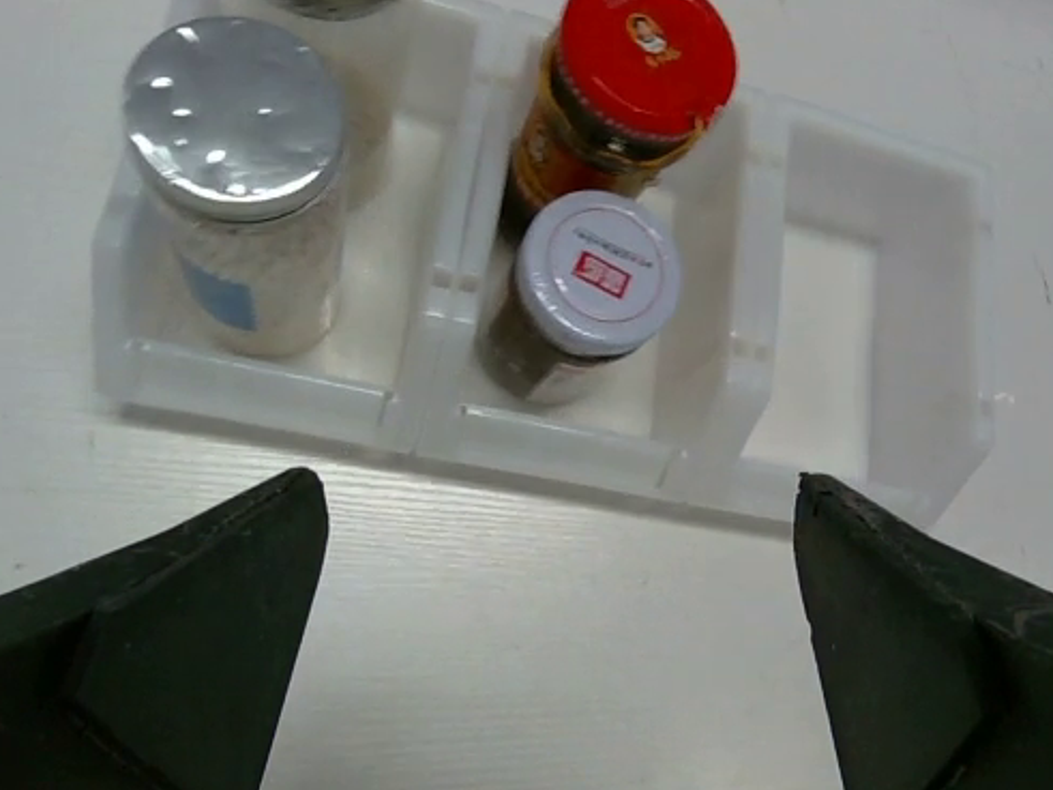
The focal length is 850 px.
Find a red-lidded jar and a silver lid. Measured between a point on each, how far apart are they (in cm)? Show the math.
Red-lidded jar: at (638, 63), depth ≈ 28.3 cm
Silver lid: at (232, 108), depth ≈ 22.4 cm
Gap across the image ≈ 11.7 cm
Depth gap = 28.3 − 22.4 = 5.9 cm
Distance = √(gap across the image² + depth gap²) = √(11.7² + 5.9²) = 13.1 cm
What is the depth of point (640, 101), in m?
0.280
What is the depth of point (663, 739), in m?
0.371
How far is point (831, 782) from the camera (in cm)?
39.0
